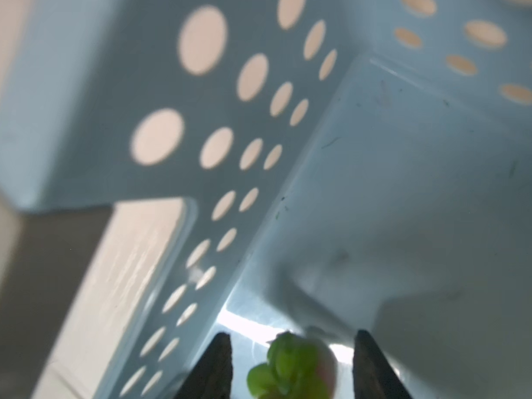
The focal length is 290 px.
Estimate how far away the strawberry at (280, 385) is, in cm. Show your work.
Actual size ~ 3.0 cm
Edges: (247, 380), (331, 394)
Size in pixels = sqrt((331 - 247)**2 + (394 - 380)**2) = 85 px
Distance = focal length * actual size / size in pixels = 290 * 3.0 / 85 = 10.2 cm
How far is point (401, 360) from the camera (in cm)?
9.9
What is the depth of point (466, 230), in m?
0.092
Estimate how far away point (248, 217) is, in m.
0.096
